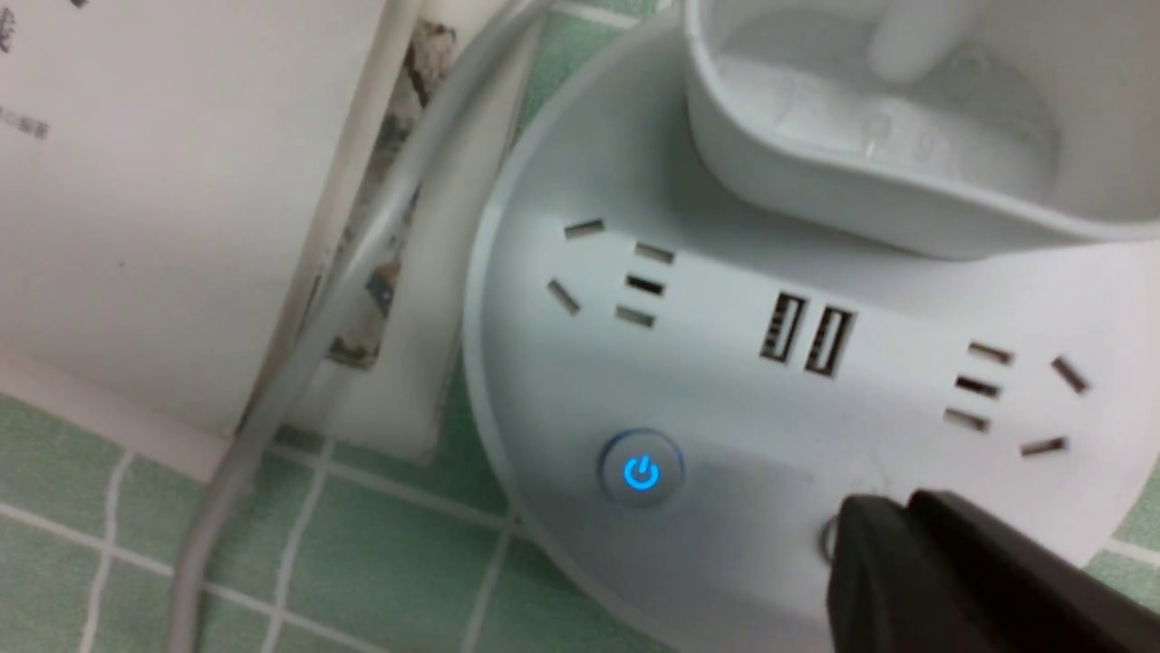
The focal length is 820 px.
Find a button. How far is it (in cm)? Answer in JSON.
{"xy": [642, 465], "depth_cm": 15.6}
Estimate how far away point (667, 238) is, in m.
0.15
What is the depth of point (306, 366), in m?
0.16
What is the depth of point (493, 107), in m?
0.18
